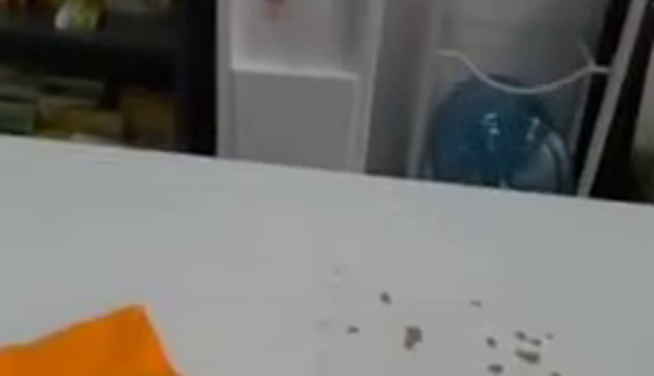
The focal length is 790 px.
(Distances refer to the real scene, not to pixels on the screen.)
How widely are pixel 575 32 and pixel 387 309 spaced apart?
60.97 inches

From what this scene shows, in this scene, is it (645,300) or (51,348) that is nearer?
(51,348)

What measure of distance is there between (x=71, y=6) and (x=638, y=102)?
1.21 m

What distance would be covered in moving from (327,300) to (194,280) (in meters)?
0.07

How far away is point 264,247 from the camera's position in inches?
17.69

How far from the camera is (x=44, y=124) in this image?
1.81 meters

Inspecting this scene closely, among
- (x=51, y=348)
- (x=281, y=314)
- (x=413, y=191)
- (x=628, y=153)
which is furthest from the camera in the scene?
(x=628, y=153)

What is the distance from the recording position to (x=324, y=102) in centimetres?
153.5

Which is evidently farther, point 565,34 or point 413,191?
point 565,34

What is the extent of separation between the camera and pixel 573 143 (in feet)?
5.62

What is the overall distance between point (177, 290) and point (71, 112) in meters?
1.52

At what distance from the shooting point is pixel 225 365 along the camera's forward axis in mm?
368

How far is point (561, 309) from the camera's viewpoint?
422mm

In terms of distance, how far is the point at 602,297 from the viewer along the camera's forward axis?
433 millimetres

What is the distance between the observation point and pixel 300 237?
0.46 m

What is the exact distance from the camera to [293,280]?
42.6 cm

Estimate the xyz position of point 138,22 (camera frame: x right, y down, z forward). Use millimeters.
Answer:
(-406, -353, 1672)

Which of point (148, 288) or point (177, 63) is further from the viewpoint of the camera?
point (177, 63)

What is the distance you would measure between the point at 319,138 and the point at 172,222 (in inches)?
44.19

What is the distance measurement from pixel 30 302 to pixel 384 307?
0.603 ft

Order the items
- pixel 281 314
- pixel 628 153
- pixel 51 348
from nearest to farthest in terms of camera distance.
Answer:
1. pixel 51 348
2. pixel 281 314
3. pixel 628 153

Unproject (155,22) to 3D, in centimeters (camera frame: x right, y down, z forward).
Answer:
(-37.2, -35.4, 168.3)

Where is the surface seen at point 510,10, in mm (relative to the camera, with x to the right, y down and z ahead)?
(393, -386, 1809)
